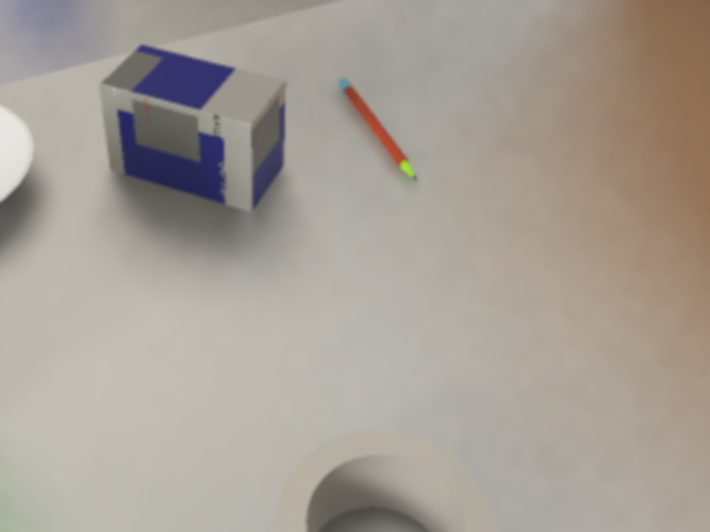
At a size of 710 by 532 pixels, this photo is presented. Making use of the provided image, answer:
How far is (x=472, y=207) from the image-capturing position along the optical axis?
713 mm

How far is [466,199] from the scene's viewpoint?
71.9cm

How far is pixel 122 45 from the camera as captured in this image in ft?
6.974

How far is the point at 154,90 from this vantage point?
66.0 centimetres

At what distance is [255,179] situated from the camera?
679mm

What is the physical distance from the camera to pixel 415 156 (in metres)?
0.753

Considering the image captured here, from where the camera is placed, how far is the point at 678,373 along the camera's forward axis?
61.3 cm

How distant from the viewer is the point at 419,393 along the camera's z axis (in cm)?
58.7
